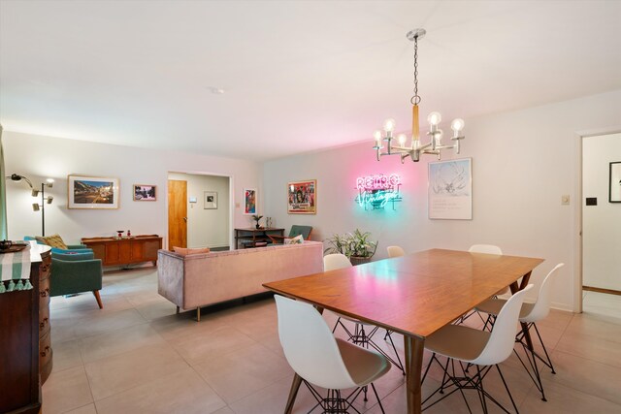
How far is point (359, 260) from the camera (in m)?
5.039
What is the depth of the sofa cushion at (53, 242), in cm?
440.2
